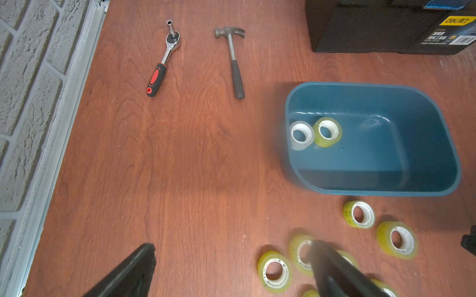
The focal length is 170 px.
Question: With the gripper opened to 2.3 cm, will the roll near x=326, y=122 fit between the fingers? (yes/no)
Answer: no

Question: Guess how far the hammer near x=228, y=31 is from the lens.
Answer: about 36.6 cm

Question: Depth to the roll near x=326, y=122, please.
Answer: about 29.8 cm

